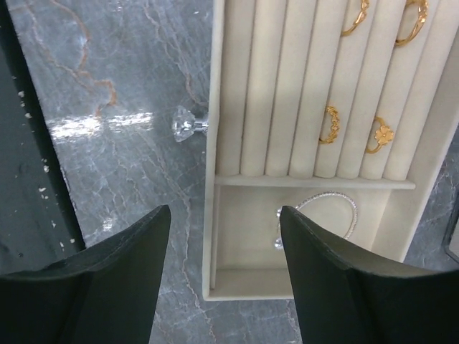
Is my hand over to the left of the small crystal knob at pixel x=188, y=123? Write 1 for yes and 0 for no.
0

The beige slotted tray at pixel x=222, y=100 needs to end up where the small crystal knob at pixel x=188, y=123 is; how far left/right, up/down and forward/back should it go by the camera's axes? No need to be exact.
left: 21 millimetres, down: 9 millimetres and forward: 19 millimetres

